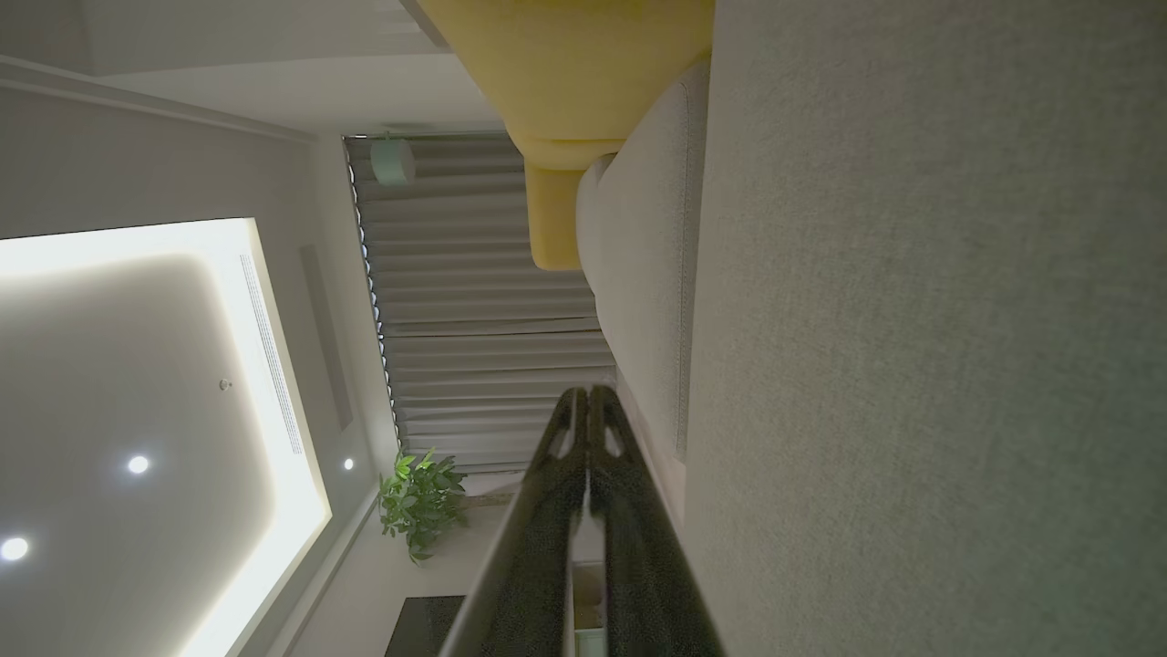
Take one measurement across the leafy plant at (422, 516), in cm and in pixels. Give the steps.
True span ≈ 72.7 cm
Endpoints: (420, 461), (424, 560)
Span in the image = √((424 - 420)² + (560 - 461)²) = 99 px
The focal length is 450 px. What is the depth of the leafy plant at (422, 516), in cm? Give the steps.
Distance from the camera = focal length · true span / span in the image = 450 · 72.7 / 99 = 330.5 cm
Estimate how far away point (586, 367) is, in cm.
398.4
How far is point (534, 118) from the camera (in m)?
1.102
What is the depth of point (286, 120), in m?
2.633
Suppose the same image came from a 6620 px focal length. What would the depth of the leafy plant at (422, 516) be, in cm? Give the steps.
Distance from the camera = focal length · true span / span in the image = 6620 · 72.7 / 99 = 4861.4 cm
